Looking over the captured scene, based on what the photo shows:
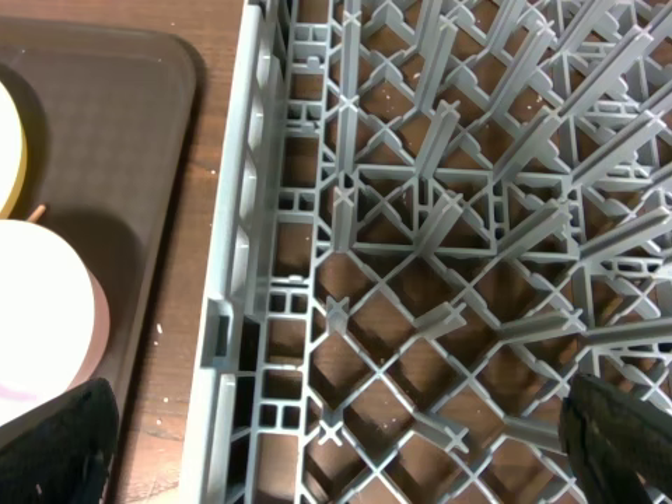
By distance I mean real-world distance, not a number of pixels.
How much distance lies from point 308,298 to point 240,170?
0.10 meters

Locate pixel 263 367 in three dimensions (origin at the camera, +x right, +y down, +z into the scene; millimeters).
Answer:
(-43, 69, 273)

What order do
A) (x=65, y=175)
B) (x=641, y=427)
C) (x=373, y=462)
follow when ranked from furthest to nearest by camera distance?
(x=65, y=175) → (x=373, y=462) → (x=641, y=427)

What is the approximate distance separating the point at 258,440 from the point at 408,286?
0.13 meters

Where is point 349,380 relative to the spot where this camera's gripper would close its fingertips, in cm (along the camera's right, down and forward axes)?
(0.9, 4.5, 18.9)

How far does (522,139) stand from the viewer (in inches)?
10.36

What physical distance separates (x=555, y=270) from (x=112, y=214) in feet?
0.99

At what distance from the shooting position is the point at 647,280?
29.3 cm

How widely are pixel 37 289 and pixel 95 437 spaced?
0.24 metres

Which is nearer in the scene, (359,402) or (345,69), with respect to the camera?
(359,402)

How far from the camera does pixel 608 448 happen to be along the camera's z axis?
8.1 centimetres

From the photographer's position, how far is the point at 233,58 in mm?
347

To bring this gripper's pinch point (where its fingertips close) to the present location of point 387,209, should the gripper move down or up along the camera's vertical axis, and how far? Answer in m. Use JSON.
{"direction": "up", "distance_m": 0.062}

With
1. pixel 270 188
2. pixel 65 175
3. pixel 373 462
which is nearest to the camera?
pixel 373 462

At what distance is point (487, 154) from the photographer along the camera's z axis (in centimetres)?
32.0

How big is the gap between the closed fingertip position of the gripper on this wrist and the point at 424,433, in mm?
186

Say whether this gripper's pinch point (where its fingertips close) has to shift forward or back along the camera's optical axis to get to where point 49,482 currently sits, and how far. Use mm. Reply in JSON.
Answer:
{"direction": "back", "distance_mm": 20}

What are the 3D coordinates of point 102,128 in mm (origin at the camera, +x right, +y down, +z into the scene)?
(-171, -91, 329)

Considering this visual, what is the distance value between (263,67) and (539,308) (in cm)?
22.6

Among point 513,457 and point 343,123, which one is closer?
point 513,457

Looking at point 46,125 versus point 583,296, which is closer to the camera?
point 583,296

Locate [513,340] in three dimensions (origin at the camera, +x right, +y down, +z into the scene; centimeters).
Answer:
(10.6, 5.3, 27.3)

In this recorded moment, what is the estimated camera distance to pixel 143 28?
0.35 m

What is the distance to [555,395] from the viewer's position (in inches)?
10.99

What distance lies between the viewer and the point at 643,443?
0.07 metres

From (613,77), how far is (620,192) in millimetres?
76

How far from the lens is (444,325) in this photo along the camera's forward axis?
236 mm
